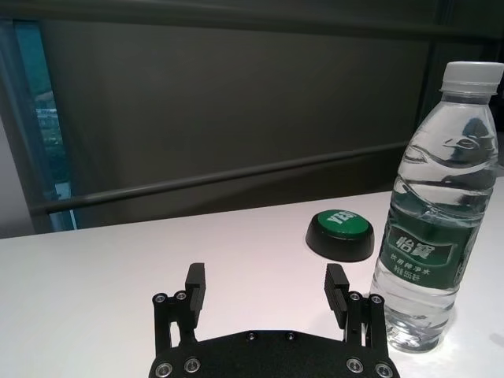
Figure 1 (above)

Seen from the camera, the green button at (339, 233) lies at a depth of 36.3 cm.
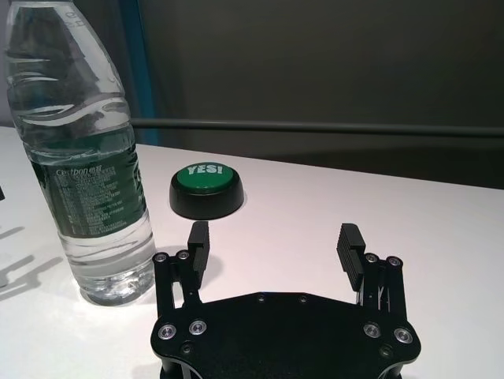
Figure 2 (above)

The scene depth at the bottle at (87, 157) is 18.7 cm.
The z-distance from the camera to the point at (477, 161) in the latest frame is 81.4 cm.
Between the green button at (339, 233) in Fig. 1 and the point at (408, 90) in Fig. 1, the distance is 104.6 cm.
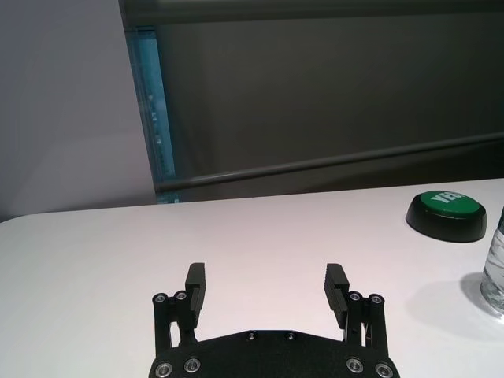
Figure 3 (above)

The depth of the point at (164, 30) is 75.1 cm.
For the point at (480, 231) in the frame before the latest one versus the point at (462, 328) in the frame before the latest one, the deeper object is the point at (480, 231) in the frame before the latest one.
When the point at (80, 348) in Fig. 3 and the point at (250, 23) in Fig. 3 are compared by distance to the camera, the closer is the point at (80, 348) in Fig. 3.
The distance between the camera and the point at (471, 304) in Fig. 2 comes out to 24.3 cm.
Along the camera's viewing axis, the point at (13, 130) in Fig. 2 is 59.4 cm out.
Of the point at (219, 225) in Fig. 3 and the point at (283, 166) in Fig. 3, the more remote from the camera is the point at (283, 166) in Fig. 3.
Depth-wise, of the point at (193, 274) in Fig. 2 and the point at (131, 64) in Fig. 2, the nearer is the point at (193, 274) in Fig. 2.
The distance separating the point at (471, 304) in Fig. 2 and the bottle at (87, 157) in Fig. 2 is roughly 30.0 cm.
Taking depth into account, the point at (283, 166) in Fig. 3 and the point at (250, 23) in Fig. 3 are 36.9 cm apart.
